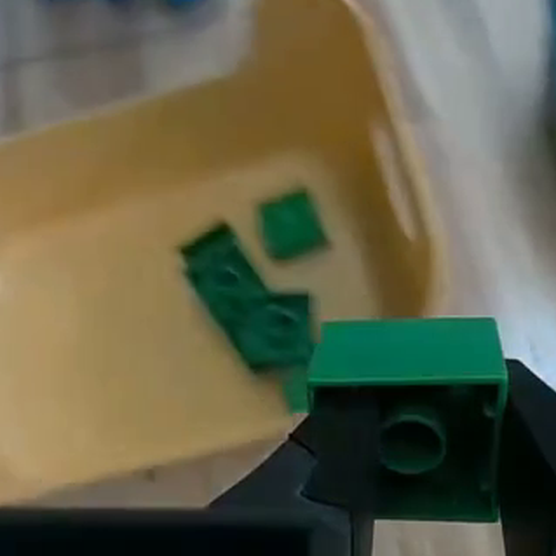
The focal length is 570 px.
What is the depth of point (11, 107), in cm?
38.7
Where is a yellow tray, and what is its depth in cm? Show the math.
Position in the image: (44, 373)
Opposite edges: (37, 131), (137, 465)
Span in the image = sqrt((137 - 37)^2 + (465 - 131)^2) = 349 px
Real span ≈ 18.2 cm
Depth = focal length * real span / span in the image = 570 * 18.2 / 349 = 29.7 cm
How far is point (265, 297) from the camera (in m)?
0.27
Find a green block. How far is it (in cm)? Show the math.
Position in the image: (420, 365)
Opposite edges: (407, 319), (407, 518)
Span in the image = 518 - 319 = 199 px
Real span ≈ 3.3 cm
Depth = focal length * real span / span in the image = 570 * 3.3 / 199 = 9.5 cm
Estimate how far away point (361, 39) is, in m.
0.23
